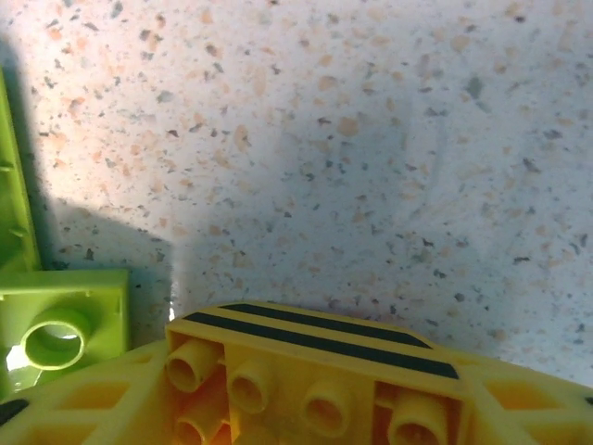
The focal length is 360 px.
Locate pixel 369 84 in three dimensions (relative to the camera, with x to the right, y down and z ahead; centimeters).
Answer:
(1.5, -3.0, 7.7)

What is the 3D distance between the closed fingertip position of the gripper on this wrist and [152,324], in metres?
0.042

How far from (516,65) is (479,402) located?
0.215 ft

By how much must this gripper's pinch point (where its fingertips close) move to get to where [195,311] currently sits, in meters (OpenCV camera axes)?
(-0.028, -0.012, 0.002)

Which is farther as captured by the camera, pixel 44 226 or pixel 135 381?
pixel 44 226

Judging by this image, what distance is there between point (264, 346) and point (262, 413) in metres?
0.015

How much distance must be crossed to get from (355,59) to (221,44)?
29mm

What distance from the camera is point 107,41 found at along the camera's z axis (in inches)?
3.18

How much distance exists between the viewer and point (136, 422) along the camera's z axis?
6.1 centimetres

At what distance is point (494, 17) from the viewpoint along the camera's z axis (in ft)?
0.235

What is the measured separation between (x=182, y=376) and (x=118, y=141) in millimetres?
56

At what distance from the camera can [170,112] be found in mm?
83

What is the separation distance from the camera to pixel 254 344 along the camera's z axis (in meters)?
0.072

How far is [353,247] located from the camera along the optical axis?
0.283 feet

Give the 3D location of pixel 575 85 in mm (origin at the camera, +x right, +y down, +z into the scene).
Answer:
(56, -29, 73)

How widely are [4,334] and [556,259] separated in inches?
5.15

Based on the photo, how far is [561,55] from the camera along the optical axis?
0.072 metres

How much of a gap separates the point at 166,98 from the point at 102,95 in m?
0.016

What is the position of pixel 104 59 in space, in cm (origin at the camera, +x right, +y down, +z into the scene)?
(-4.4, -3.8, 8.2)

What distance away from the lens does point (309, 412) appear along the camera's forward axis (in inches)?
2.67

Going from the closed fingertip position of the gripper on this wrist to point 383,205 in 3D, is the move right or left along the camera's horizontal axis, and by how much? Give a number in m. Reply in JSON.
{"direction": "right", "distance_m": 0.018}

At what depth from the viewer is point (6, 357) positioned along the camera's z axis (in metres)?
0.088
